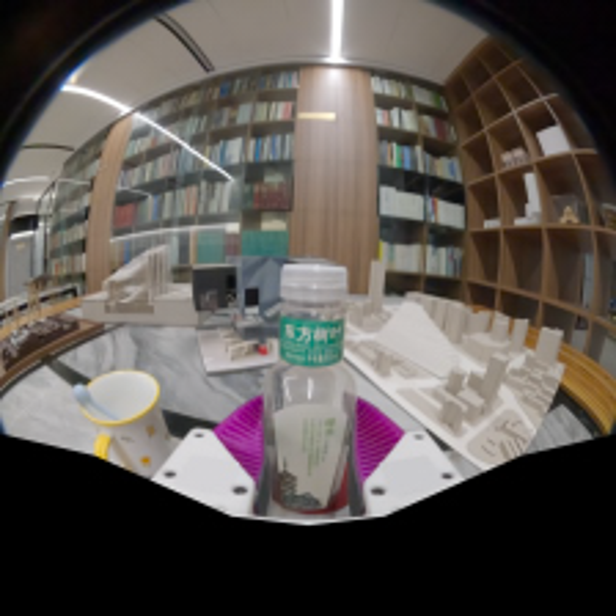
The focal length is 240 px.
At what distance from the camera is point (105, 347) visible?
1.465ft

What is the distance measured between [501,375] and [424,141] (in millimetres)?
2585

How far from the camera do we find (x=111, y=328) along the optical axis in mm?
585

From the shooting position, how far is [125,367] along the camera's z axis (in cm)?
37.9

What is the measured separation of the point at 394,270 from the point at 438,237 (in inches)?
34.08

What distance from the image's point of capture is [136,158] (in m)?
1.868

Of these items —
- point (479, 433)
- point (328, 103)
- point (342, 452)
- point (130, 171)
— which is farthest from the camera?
point (130, 171)

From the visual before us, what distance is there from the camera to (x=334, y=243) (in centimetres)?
199.3

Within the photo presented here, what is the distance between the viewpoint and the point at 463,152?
1.658m

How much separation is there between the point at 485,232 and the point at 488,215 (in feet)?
1.184

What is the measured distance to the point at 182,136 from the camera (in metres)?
1.816

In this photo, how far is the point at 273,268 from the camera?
19.38 inches

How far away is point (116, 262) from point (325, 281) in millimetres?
3117

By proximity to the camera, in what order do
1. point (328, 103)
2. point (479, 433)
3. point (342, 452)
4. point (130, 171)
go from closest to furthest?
point (342, 452)
point (479, 433)
point (328, 103)
point (130, 171)

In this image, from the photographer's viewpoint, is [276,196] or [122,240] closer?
[276,196]

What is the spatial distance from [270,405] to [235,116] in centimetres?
268.3

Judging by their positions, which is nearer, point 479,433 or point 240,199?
point 479,433

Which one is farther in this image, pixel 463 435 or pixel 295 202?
pixel 295 202

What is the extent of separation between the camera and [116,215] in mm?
2035

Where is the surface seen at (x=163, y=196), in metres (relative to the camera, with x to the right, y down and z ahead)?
(-1.514, -1.156, 1.976)

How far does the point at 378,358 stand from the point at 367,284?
1692 mm

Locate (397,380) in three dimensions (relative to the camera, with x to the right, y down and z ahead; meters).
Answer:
(0.160, 0.133, 0.399)

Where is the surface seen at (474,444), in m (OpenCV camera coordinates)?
(0.216, 0.178, 0.213)
